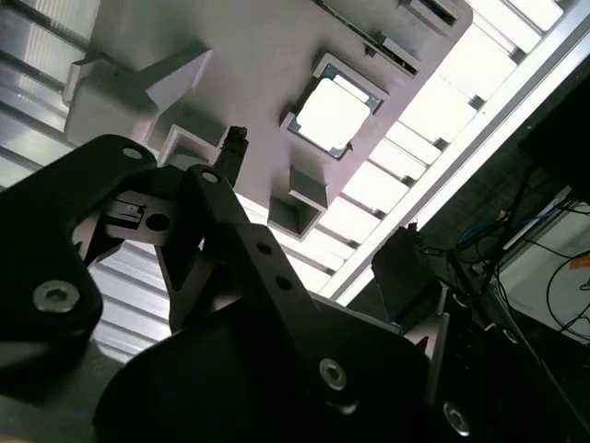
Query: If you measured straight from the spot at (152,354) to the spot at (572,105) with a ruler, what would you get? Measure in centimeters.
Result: 134.7 centimeters
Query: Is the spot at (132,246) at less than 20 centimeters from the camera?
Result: nope
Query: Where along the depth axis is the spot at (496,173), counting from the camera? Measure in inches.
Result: 47.9 inches
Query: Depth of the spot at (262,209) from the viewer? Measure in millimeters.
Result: 333 millimeters
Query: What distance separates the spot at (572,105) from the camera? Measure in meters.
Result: 1.055 meters
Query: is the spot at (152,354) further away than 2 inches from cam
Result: yep
